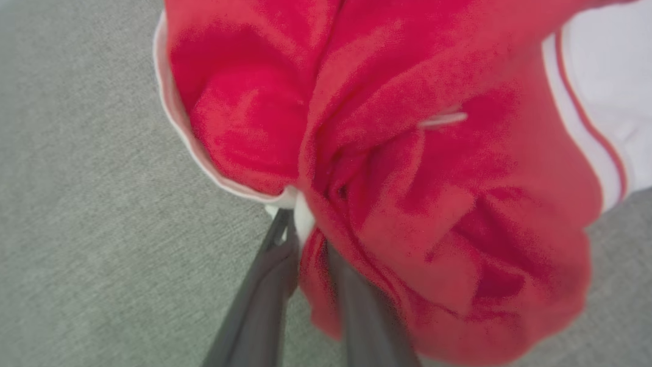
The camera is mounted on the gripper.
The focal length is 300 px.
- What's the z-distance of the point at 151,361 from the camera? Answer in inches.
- 3.8 inches
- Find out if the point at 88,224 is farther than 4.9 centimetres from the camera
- yes
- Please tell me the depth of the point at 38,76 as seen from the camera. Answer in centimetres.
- 12.5 centimetres
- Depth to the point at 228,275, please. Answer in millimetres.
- 99 millimetres
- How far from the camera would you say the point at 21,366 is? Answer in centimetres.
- 10.0 centimetres
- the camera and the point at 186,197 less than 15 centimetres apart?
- yes
